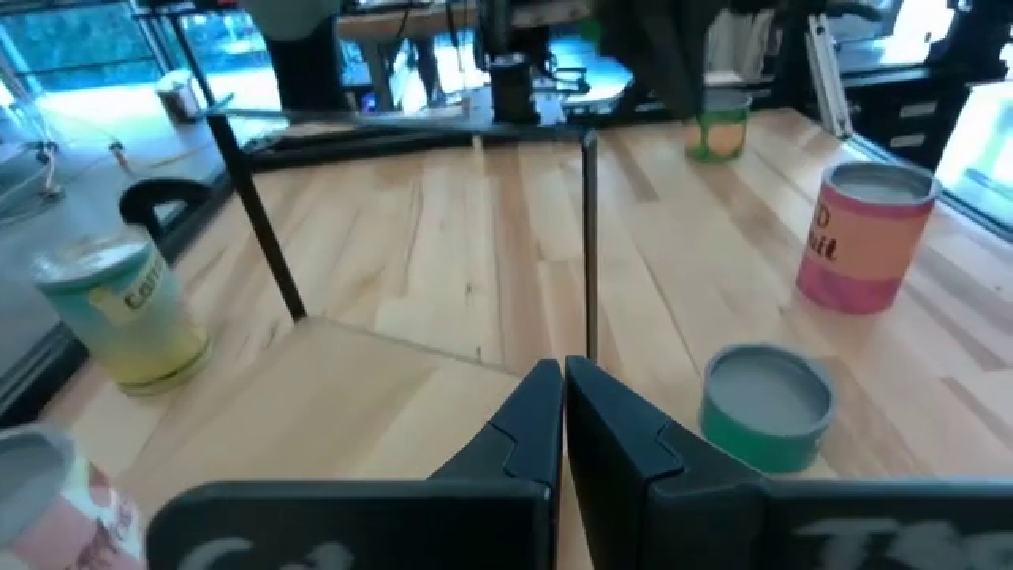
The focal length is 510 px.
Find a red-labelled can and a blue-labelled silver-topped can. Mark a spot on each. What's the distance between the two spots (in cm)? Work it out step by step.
Red-labelled can: pixel (877, 197), depth ≈ 32.9 cm
Blue-labelled silver-topped can: pixel (103, 277), depth ≈ 31.1 cm
Gap in the image plane ≈ 49.1 cm
Depth gap = 32.9 - 31.1 = 1.8 cm
Total distance = sqrt(gap in the image plane^2 + depth gap^2) = sqrt(49.1^2 + 1.8^2) = 49.1 cm
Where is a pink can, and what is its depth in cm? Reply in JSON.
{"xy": [68, 516], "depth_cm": 17.7}
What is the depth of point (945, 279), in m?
0.371
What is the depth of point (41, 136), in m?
3.416
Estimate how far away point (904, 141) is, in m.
0.702
